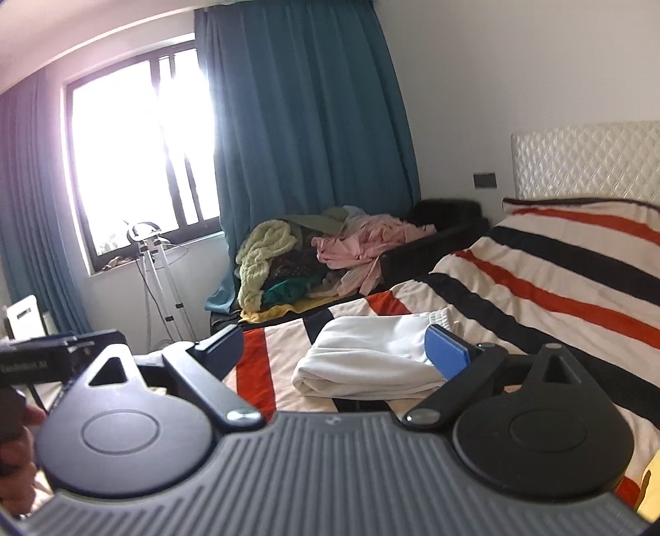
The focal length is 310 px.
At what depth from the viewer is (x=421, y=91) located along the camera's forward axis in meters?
1.761

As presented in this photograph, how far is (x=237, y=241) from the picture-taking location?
5.839 ft

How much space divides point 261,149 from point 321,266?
0.840 meters

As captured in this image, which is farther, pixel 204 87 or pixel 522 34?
pixel 204 87

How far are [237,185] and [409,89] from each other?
1328mm

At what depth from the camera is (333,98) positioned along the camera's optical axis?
187.0cm

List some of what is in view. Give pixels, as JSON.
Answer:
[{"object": "white chair", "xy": [23, 318]}]

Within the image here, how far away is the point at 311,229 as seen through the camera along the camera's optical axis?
1.738 meters

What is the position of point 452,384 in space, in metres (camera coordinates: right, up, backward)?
(0.030, -0.032, -0.069)

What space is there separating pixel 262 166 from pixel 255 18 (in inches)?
44.18

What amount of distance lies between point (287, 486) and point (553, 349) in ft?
0.272

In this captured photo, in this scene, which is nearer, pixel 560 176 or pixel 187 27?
pixel 560 176

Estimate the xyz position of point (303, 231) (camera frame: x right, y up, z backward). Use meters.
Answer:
(-0.188, 0.150, -1.747)

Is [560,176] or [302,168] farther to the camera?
[302,168]

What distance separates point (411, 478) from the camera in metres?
0.041

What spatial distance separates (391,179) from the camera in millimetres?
2092

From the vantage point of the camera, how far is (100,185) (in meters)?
1.638

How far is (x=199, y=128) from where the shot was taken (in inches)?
70.98
